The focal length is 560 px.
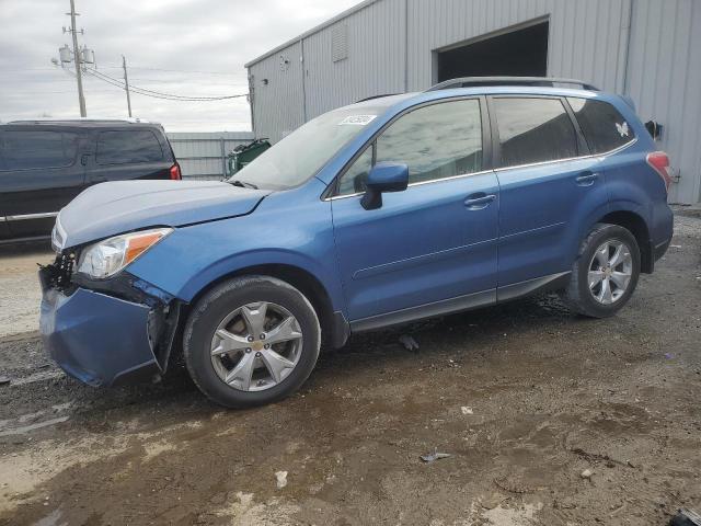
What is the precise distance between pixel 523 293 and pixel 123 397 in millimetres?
2766

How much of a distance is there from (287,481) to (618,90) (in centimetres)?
998

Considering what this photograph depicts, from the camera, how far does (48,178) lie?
8000mm

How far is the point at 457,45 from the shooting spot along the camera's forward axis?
1390cm

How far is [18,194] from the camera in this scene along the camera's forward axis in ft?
25.7

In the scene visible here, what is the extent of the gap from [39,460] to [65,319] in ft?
2.27

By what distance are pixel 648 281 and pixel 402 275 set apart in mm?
3446

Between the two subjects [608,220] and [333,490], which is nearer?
[333,490]

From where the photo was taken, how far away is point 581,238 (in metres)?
4.21

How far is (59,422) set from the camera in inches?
125

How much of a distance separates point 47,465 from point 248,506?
1100 mm

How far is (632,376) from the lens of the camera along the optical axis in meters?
3.52

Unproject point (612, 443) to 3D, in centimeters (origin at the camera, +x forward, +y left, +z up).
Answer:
(275, -128, -88)

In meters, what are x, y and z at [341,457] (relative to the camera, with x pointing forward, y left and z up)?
(2.69, 0.04, -0.93)

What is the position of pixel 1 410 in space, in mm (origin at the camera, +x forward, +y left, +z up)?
(3350, 2071, -874)

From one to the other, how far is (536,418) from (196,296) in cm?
193

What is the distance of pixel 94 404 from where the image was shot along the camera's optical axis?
336 cm

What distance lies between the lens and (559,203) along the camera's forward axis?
159 inches

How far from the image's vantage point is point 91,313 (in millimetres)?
2855

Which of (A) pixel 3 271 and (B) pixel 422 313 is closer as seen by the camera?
(B) pixel 422 313

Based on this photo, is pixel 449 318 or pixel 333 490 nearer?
pixel 333 490

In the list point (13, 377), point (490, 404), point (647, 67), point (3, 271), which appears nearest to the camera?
point (490, 404)

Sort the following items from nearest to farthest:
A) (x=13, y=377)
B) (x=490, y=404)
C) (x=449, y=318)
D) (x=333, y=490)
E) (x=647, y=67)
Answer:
(x=333, y=490) → (x=490, y=404) → (x=13, y=377) → (x=449, y=318) → (x=647, y=67)
